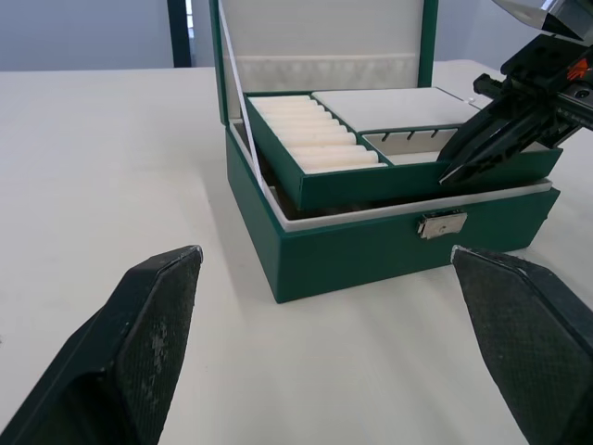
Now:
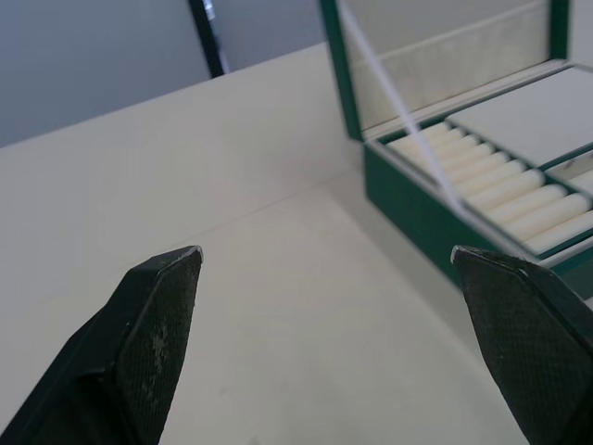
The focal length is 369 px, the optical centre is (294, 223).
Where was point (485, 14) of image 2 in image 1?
[362, 49]
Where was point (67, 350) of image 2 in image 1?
on the gripper
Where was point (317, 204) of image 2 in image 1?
[185, 176]
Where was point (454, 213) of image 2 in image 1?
[255, 181]
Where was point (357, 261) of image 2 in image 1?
[189, 223]
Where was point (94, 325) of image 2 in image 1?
on the gripper
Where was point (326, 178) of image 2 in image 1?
[206, 159]
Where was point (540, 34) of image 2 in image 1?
[411, 80]
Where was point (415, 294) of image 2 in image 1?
[221, 254]
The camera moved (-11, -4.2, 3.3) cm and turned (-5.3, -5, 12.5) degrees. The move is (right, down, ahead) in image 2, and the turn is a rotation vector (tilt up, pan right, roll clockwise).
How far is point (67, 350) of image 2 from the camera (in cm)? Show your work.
Same point in image 1: it moves with the camera, so can't triangulate
Depth ≈ 5.8 cm
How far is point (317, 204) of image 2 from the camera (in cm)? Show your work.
Same point in image 1: (185, 176)
Lens distortion: small
Corrected for the turn = (185, 176) rotated by (5.3, 5, -12.5) degrees = (207, 164)
Disparity in x = 207 − 317 = -110 px
Pixels from centre = 207 − 294 = -87 px
Depth = (focal length × move right − pixels from centre × move ahead) / disparity = (369 × (-11) − (-87) × 3.3) / (-110) = (-4059 − (-287.1)) / (-110) = -3771.9 / (-110) = 34.3 cm
